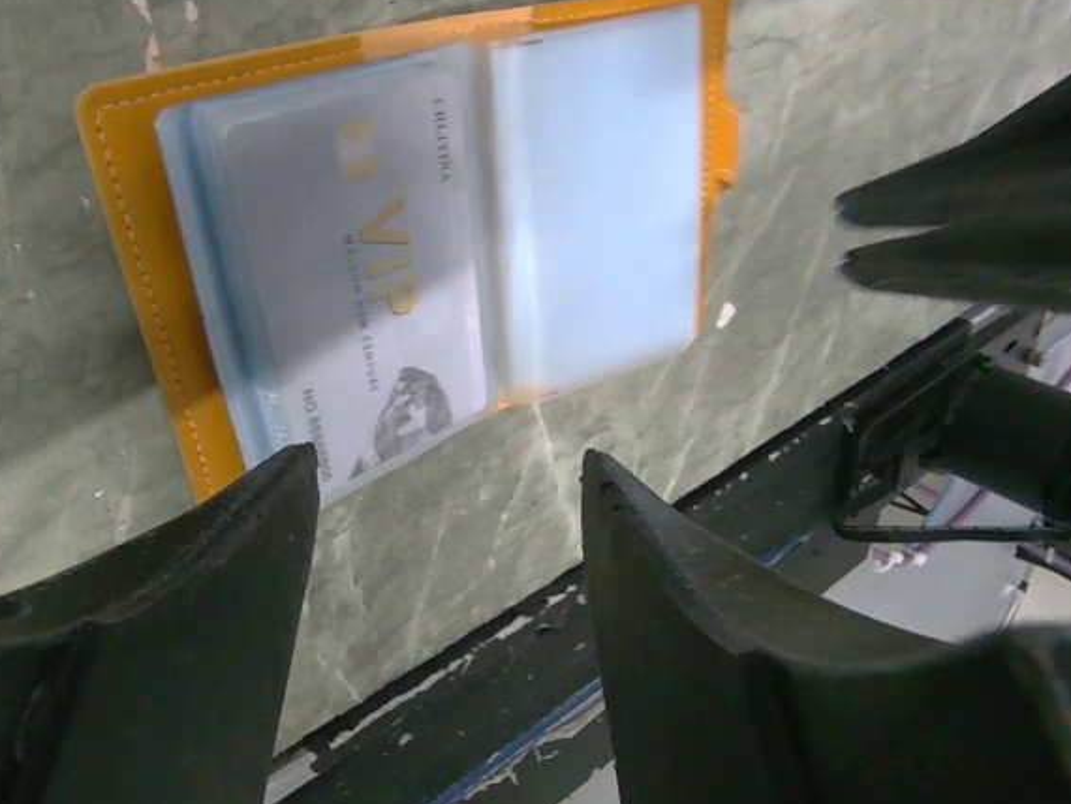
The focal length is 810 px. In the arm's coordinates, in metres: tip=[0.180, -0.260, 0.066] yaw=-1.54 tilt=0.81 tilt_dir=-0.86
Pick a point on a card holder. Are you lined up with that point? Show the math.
Card holder: pixel (408, 196)
Spot straight below the gripper: (332, 387)
Offset right in the picture ~ 0.021 m
Offset up in the picture ~ 0.039 m
Picture right, in the arm's axes = (cos(yaw), sin(yaw)) = (cos(-1.54), sin(-1.54)) = (0.031, -1.000)
Picture up, in the arm's axes = (-sin(yaw), cos(yaw)) = (1.000, 0.031)
Move = offset right * picture right + offset up * picture up = 0.021 * (0.031, -1.000) + 0.039 * (1.000, 0.031) = (0.040, -0.020) m
Target = tip + move = (0.180, -0.260) + (0.040, -0.020) = (0.220, -0.280) m
Length of the move = sqrt(0.040**2 + (-0.020)**2) = 0.045 m
Lined up (within 0.02 m)? 0.045 >= 0.02, so no
